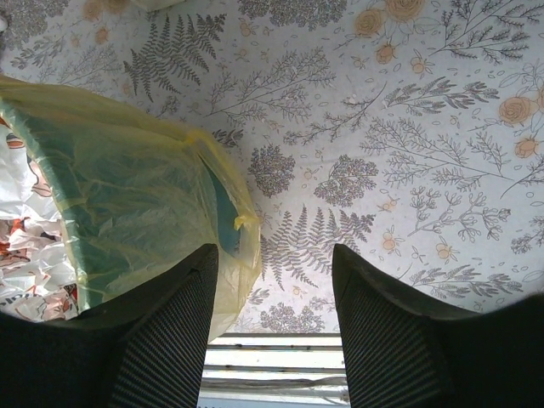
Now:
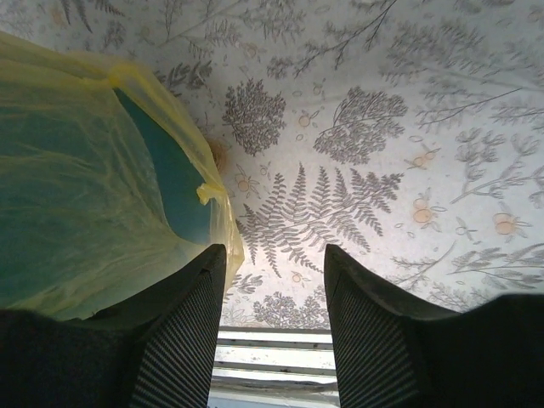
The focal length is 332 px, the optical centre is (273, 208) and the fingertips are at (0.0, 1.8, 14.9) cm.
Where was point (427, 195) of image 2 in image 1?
[391, 229]
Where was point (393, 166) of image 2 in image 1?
[368, 209]
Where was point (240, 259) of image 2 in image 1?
[258, 274]
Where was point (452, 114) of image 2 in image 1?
[407, 176]
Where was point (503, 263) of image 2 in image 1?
[444, 279]
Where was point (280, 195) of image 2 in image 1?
[288, 227]
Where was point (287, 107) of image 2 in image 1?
[296, 165]
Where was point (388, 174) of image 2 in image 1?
[365, 214]
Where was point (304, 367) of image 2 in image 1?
[299, 367]
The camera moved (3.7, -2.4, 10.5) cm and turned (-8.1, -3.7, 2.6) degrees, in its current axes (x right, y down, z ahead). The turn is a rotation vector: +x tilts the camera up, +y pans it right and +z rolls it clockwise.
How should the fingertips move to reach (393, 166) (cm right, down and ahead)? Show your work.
Same point in image 1: (368, 209)
Lens distortion: small
Without the rotation = (368, 209) rotated by (8.1, 3.7, -2.6) degrees = (392, 156)
Parallax in y = 156 − 166 = -10 px
Pixels from centre = 156 − 208 = -52 px
Depth = (focal length × move down − pixels from centre × move ahead) ÷ parallax = (332 × (-2.4) − (-52) × 10.5) ÷ (-10) = (-796.8 − (-546)) ÷ (-10) = -250.8 ÷ (-10) = 25.1 cm
Right of the camera = (x − centre x) × depth ÷ focal length = (393 − 273) × 25.1 ÷ 332 = 9.1 cm
Down from the camera = (y − centre y) × depth ÷ focal length = (166 − 208) × 25.1 ÷ 332 = -3.2 cm
From the fingertips = (right, down, depth) − fingertips = (9.1, -3.2, 25.1) − (0.0, 1.8, 14.9) = (9.1, -5.0, 10.2) cm
Between the fingers? no
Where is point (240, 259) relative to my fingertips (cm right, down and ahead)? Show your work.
Same point in image 1: (258, 274)
Lens distortion: small
Without the rotation = (258, 274) rotated by (8.1, 3.7, -2.6) degrees = (281, 226)
Parallax in x = 281 − 240 = 41 px
Pixels from centre = 281 − 273 = 8 px
Depth = (focal length × move right − pixels from centre × move ahead) ÷ parallax = (332 × 3.7 − 8 × 10.5) ÷ 41 = (1228.4 − 84) ÷ 41 = 1144.4 ÷ 41 = 27.9 cm
Right of the camera = (x − centre x) × depth ÷ focal length = (240 − 273) × 27.9 ÷ 332 = -2.8 cm
Down from the camera = (y − centre y) × depth ÷ focal length = (259 − 208) × 27.9 ÷ 332 = 4.3 cm
From the fingertips = (right, down, depth) − fingertips = (-2.8, 4.3, 27.9) − (0.0, 1.8, 14.9) = (-2.8, 2.5, 13.0) cm
Between the fingers? no
